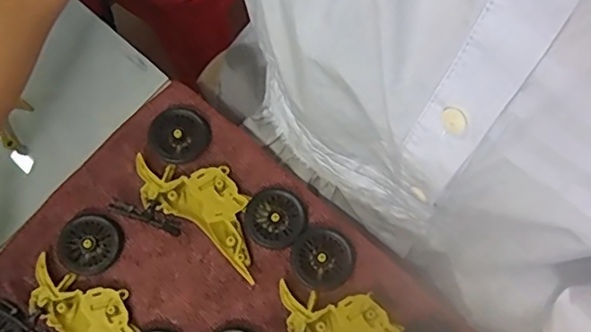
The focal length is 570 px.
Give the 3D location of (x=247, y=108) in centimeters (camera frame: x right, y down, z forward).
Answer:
(-4.4, -5.3, 52.3)

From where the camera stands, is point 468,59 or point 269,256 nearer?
point 468,59

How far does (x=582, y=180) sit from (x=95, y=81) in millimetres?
322

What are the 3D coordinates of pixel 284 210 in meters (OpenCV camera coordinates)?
(-0.007, 0.028, 0.362)

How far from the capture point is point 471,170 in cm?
24.0

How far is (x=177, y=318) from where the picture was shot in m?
0.353

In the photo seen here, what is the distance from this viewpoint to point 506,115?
215 millimetres

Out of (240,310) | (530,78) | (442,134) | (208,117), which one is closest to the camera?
(530,78)

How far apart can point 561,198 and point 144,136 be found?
26.0 cm

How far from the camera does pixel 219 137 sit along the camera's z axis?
0.380 meters

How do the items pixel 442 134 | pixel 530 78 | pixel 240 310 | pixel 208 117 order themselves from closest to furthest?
pixel 530 78 → pixel 442 134 → pixel 240 310 → pixel 208 117

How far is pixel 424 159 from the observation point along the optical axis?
0.815ft

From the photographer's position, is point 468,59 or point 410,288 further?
point 410,288

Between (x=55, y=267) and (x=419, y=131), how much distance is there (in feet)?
0.813

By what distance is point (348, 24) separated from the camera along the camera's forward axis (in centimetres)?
23.2

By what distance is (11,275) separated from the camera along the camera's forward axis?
364 millimetres

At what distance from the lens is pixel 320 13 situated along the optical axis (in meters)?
0.242

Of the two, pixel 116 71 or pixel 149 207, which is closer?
pixel 149 207

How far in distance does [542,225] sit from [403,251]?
19.3 centimetres

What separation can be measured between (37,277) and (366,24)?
256 mm

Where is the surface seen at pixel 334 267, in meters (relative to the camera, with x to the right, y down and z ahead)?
(0.024, 0.062, 0.352)

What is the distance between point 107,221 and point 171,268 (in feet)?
0.166

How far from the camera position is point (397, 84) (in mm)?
237
